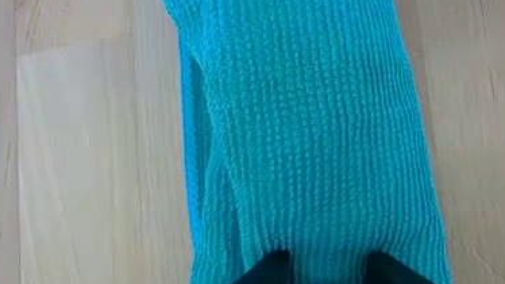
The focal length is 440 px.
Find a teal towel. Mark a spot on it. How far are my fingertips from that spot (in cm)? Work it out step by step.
Where the fingertips would meet: pixel (329, 276), depth ≈ 11.0 cm
Teal towel: pixel (309, 173), depth ≈ 10.5 cm
Forward = object depth − fingertip depth = 10.5 − 11.0 = -0.5 cm
Right of the fingertips ≈ -0.5 cm
Down from the fingertips ≈ -2.5 cm
Total distance = √(forward² + right² + down²) = √((-0.5)² + (-0.5)² + (-2.5)²) = 2.6 cm
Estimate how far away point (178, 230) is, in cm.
13.8
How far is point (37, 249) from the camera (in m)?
0.15
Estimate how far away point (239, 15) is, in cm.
10.8
